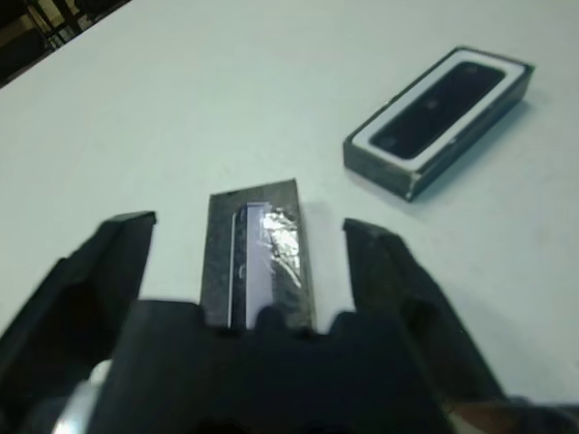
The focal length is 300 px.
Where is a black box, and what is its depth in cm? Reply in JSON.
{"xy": [404, 165], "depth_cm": 16.0}
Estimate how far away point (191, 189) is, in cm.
23.1
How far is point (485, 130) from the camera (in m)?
0.17
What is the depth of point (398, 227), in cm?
16.6
